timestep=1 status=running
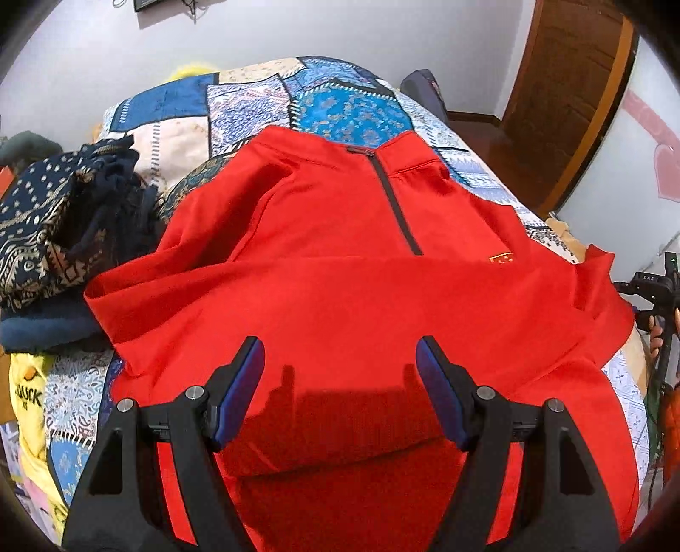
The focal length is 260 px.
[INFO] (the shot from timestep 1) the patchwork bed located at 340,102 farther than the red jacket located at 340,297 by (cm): 18.4
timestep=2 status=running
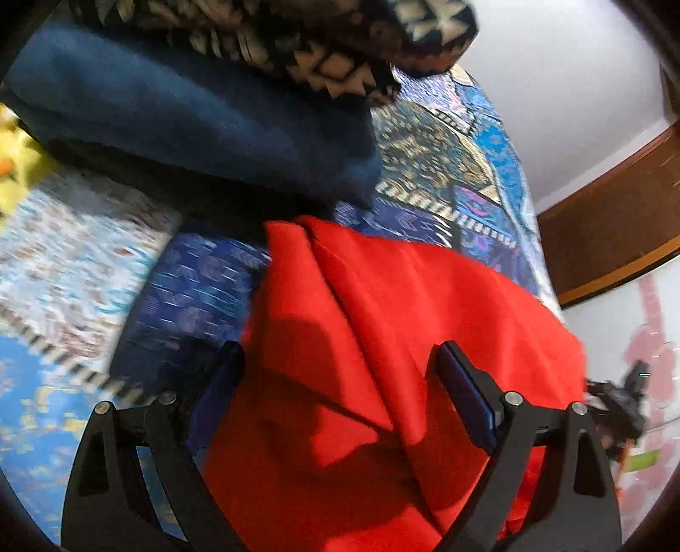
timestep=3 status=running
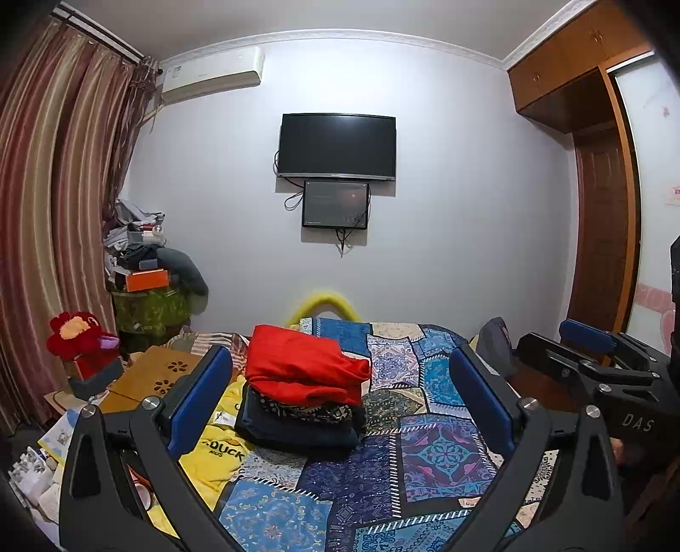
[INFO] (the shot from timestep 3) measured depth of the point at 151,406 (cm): 6.8
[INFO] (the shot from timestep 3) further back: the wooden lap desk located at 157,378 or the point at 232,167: point at 232,167
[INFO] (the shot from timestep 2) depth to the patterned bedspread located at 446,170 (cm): 22.5
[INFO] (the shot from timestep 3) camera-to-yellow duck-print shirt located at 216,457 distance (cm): 36.3
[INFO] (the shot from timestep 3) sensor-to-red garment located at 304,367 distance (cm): 42.3
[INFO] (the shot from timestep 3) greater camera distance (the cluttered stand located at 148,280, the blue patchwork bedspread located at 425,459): cluttered stand
